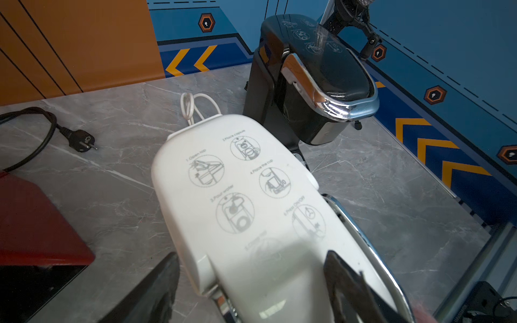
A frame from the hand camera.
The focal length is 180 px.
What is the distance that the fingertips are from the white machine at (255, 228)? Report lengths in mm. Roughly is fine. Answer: 15
